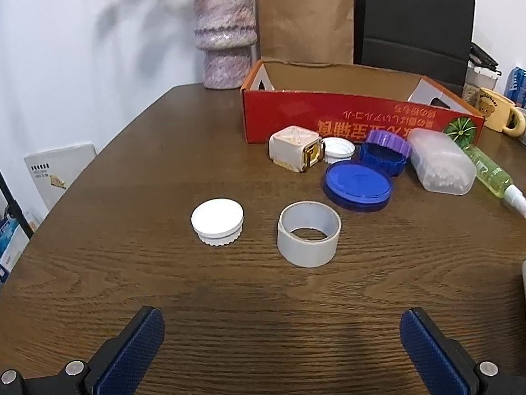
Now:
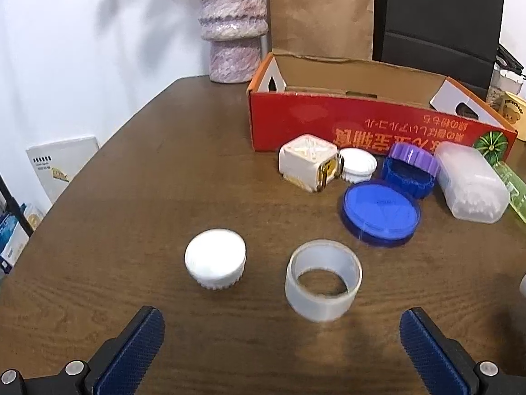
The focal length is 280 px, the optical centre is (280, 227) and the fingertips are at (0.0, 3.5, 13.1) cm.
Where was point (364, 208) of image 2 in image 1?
[343, 180]
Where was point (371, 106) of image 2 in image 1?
[348, 100]
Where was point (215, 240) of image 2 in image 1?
[216, 206]
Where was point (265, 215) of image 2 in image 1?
[258, 191]
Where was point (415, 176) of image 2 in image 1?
[388, 157]
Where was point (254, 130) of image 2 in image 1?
[246, 122]
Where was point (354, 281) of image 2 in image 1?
[335, 229]
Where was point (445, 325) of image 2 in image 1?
[421, 274]
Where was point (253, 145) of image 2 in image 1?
[246, 138]
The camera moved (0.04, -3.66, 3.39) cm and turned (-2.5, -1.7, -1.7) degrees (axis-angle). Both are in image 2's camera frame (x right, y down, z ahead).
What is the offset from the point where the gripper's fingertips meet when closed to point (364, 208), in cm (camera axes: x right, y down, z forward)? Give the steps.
Same point in image 1: (343, 180)
Lens distortion: small
Corrected for the turn = (343, 180) rotated by (2.5, 1.7, 1.7) degrees = (354, 169)
Parallax in y = 169 - 208 = -39 px
Pixels from centre = 169 - 227 = -58 px
Depth = (focal length · move down - pixels from centre · move ahead) / parallax = (280 · (-3.66) - (-58) · 3.39) / (-39) = (-1024.8 - (-196.62)) / (-39) = -828.18 / (-39) = 21.2 cm
Right of the camera ≈ 6.5 cm
Down from the camera ≈ -1.5 cm
Offset = (right, down, depth) - fingertips = (6.5, -1.5, 21.2) - (0.0, 3.5, 13.1) = (6.5, -5.0, 8.1) cm
Between the fingers? no
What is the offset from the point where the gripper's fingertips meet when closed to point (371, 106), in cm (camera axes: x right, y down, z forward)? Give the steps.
Same point in image 1: (348, 100)
Lens distortion: too large to triangulate
Estimated depth ≈ 24.3 cm
Right of the camera ≈ 8.8 cm
Down from the camera ≈ -11.6 cm
Offset = (right, down, depth) - fingertips = (8.8, -11.6, 24.3) - (0.0, 3.5, 13.1) = (8.8, -15.1, 11.2) cm
Between the fingers? no
